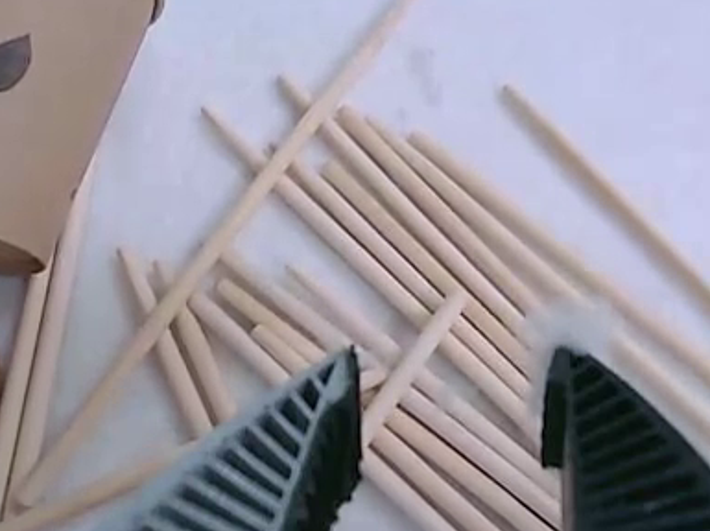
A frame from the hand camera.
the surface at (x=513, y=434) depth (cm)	20.1
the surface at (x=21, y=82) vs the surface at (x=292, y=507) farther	surface at (x=21, y=82)
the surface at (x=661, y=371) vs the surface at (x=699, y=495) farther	surface at (x=661, y=371)
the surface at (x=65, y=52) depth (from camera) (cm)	17.0
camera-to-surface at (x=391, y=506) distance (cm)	19.5
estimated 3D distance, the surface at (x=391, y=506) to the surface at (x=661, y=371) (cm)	7.6
